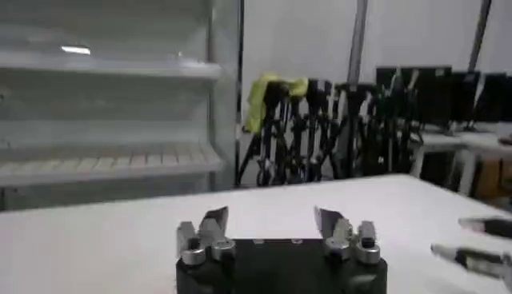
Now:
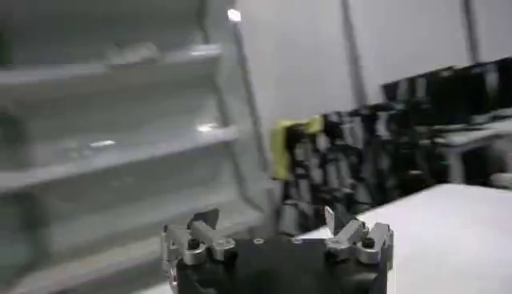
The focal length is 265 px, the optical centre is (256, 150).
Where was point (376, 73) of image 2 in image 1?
[375, 54]
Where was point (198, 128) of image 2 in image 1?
[181, 57]
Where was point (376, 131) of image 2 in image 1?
[359, 111]
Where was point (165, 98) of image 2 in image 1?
[151, 15]
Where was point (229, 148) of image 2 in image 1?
[208, 87]
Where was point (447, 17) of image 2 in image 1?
[464, 16]
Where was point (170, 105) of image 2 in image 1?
[156, 25]
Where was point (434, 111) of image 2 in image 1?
[417, 107]
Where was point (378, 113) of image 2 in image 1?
[366, 94]
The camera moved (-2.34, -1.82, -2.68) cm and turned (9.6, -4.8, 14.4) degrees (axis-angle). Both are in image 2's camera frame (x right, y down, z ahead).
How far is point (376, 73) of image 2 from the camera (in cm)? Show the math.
Match in image 1: (375, 54)
Lens distortion: small
Corrected for the turn = (375, 54) rotated by (-9.6, 4.8, -14.4) degrees = (373, 70)
Parallax in x = 373 - 376 = -3 px, too small to triangulate
Depth ~ 198.1 cm
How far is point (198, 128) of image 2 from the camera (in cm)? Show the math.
Match in image 1: (181, 57)
Lens distortion: small
Corrected for the turn = (181, 57) rotated by (-9.6, 4.8, -14.4) degrees = (193, 123)
Parallax in x = 193 - 198 = -5 px, too small to triangulate
Depth ~ 139.7 cm
